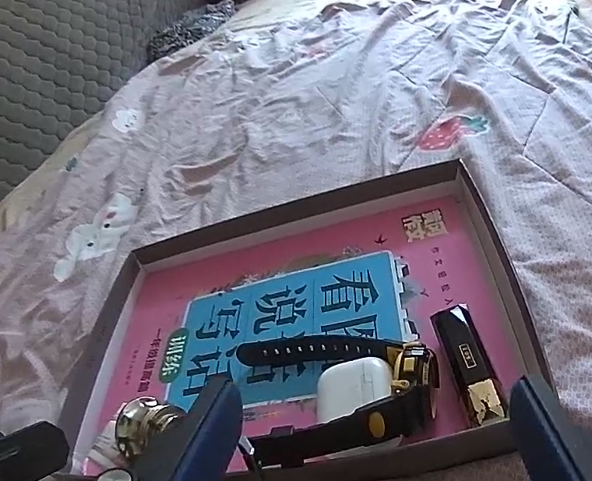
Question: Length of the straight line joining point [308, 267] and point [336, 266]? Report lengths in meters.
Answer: 0.023

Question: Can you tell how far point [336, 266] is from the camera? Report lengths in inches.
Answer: 14.0

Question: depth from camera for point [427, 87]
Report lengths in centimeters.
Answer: 54.8

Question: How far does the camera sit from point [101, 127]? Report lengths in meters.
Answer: 0.814

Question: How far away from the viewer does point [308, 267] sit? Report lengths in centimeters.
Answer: 36.6

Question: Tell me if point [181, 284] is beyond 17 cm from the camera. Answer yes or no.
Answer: yes

